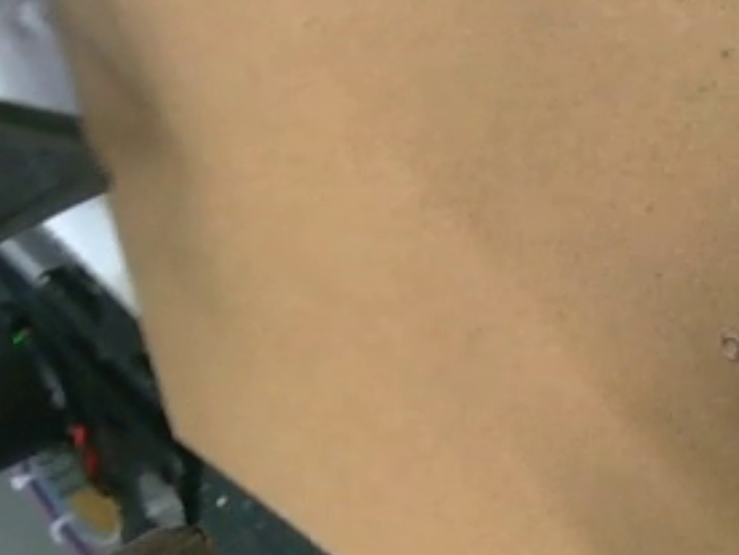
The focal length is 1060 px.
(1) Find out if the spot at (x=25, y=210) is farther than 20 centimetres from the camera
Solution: yes
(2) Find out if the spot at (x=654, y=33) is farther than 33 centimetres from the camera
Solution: no
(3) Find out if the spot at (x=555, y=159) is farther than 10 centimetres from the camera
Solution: yes
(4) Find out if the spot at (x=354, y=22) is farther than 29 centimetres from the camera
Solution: no
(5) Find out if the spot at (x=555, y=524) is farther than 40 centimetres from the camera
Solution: no
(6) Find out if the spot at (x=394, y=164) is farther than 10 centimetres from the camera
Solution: yes
